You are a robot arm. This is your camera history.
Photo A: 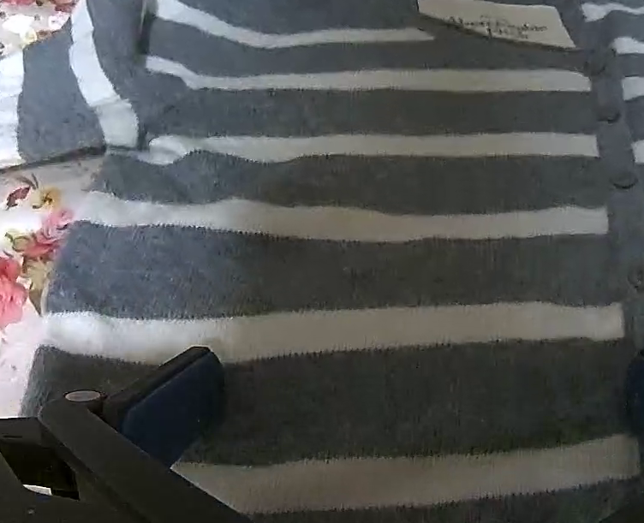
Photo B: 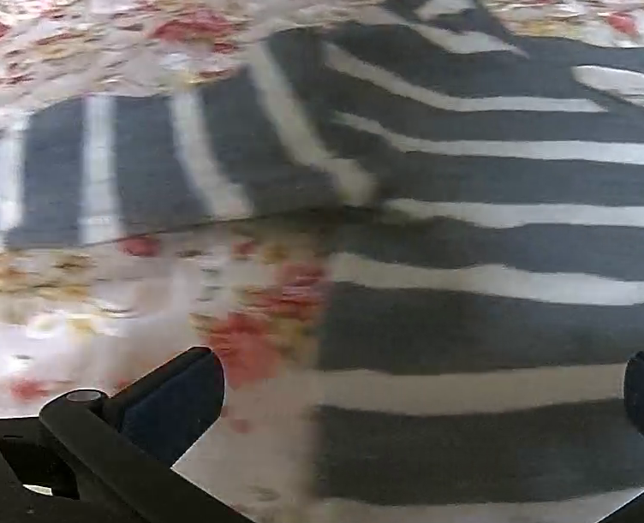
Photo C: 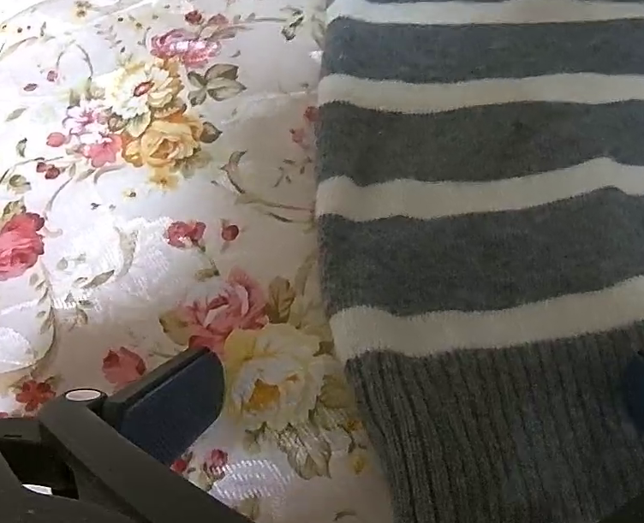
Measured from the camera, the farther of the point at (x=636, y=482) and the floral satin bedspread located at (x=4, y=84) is the floral satin bedspread located at (x=4, y=84).
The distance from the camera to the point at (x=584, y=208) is 15.0 centimetres.
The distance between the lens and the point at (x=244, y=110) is 18.1 centimetres.
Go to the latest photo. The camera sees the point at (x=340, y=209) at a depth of 15.4 centimetres.
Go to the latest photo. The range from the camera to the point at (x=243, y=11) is 20.7 centimetres.
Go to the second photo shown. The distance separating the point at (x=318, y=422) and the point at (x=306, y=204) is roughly 7.7 centimetres.
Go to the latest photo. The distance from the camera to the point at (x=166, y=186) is 16.5 centimetres.
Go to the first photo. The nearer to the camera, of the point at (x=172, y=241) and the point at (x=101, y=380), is the point at (x=101, y=380).
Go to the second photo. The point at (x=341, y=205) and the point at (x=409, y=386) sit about 6.9 centimetres from each other.
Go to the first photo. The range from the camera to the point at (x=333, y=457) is 12.3 centimetres.
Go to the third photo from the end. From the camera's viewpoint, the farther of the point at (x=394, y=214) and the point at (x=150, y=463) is the point at (x=394, y=214).
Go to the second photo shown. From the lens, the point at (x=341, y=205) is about 20.3 centimetres away.
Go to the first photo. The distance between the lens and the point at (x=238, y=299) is 15.0 centimetres.
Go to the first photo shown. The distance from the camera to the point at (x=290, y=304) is 14.8 centimetres.
